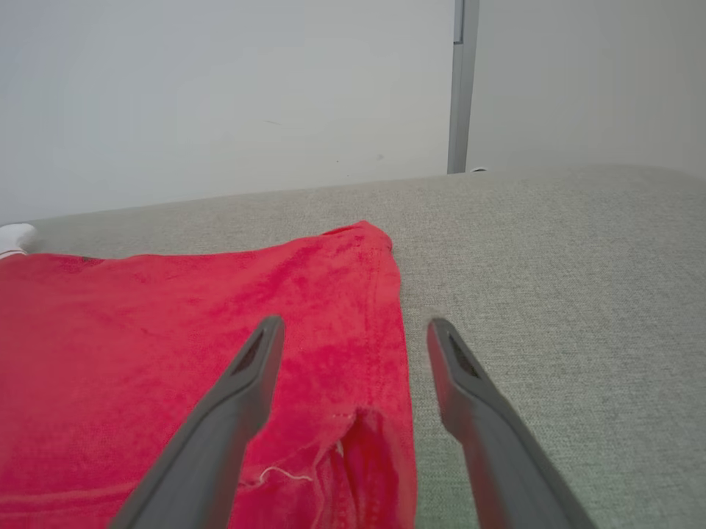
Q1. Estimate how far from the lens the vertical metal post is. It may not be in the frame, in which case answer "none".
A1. 509 millimeters

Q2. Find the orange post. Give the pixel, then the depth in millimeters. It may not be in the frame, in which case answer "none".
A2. none

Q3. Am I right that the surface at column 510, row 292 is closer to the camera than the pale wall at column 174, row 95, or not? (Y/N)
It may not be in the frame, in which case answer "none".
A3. Y

